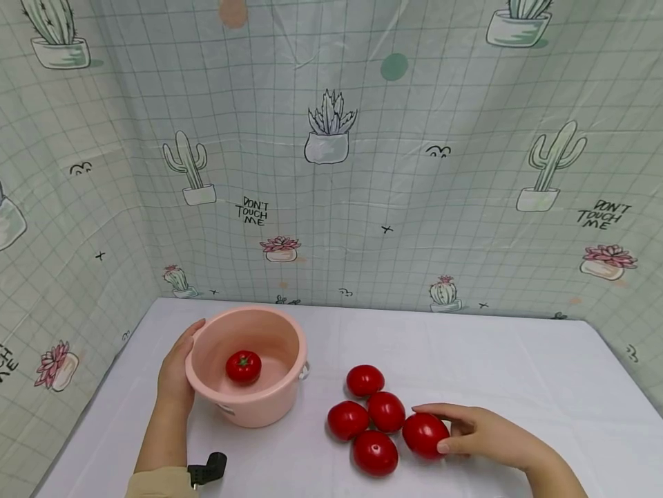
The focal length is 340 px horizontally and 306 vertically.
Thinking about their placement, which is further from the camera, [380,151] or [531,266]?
[531,266]

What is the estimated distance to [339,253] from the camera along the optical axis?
0.70 m

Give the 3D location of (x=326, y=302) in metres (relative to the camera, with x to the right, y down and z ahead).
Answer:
(-0.014, 0.142, 0.812)

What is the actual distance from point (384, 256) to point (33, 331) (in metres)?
0.60

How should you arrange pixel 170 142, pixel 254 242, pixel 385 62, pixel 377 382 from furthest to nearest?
pixel 254 242, pixel 377 382, pixel 170 142, pixel 385 62

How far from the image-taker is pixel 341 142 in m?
0.54

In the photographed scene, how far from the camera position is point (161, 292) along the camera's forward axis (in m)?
0.78

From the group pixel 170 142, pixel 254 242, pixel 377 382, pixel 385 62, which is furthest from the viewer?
pixel 254 242

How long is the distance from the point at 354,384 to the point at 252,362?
0.19 meters

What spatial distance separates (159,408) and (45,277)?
0.863 feet

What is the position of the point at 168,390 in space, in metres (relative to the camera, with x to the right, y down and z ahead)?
(-0.235, 0.227, 0.461)

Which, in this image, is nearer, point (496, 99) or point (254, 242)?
point (496, 99)

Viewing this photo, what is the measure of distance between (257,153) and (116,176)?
0.25 m

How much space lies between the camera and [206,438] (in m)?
0.55

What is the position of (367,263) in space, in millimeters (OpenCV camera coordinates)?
(73, 33, 724)

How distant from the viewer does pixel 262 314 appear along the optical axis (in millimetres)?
617

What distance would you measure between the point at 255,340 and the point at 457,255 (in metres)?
0.45

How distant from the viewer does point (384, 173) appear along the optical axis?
0.59 meters

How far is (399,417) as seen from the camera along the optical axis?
0.56 m

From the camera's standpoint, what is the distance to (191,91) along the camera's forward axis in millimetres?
483

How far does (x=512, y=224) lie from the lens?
2.180 ft

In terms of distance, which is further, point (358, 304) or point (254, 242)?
point (358, 304)

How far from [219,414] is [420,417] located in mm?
339
